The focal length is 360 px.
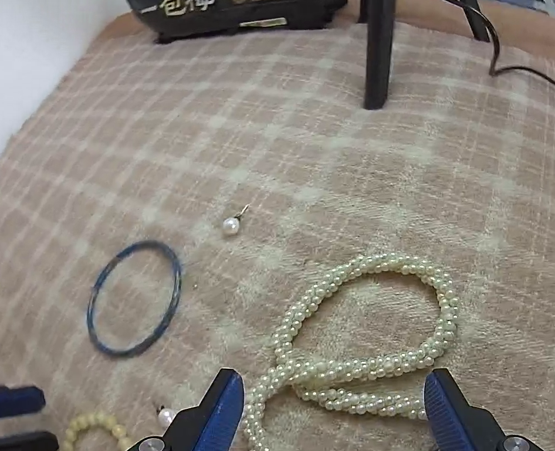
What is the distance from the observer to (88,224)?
9.22 inches

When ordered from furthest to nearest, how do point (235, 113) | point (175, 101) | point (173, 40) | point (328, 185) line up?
point (173, 40) → point (175, 101) → point (235, 113) → point (328, 185)

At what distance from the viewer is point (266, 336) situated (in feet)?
0.499

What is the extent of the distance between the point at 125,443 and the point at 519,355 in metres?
0.183

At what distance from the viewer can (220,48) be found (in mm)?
319

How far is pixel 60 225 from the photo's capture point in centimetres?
24.9

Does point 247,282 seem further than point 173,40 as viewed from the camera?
No

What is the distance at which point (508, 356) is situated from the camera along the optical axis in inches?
4.49

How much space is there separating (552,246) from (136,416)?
21.6cm

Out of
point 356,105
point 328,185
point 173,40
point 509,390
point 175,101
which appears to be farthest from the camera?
point 173,40

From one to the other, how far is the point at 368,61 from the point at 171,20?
25.3cm

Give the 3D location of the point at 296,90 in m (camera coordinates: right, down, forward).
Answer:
(0.011, -0.096, 0.244)

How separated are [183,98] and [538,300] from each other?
0.929 feet

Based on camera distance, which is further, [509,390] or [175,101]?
[175,101]

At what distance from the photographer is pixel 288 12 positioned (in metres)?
0.287

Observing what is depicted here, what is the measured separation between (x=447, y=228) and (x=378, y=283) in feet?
0.141

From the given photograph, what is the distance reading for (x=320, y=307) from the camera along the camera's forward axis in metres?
0.153

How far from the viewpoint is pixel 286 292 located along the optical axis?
0.528 ft

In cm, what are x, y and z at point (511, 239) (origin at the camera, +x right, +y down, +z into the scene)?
(10.6, 0.3, 14.1)

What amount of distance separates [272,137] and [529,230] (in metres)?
0.155

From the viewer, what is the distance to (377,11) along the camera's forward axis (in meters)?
0.190

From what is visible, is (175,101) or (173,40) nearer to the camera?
(175,101)

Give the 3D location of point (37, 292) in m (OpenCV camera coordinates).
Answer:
(-0.178, 0.040, 0.219)
